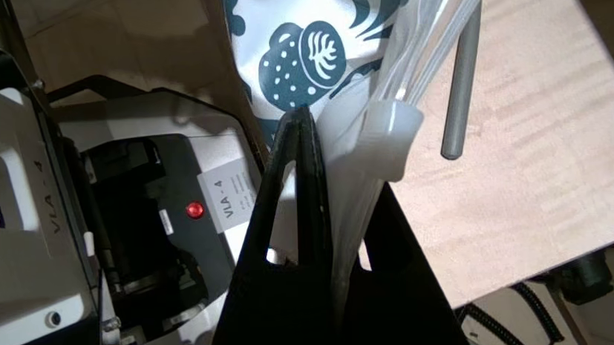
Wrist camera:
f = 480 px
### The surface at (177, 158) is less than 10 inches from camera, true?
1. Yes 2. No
2

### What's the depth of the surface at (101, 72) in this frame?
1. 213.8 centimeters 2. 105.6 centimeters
2

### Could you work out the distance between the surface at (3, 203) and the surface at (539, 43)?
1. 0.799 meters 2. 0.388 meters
2

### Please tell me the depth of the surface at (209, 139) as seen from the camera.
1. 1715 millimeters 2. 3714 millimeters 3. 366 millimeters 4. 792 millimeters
4

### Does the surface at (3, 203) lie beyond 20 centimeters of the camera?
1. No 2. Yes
2

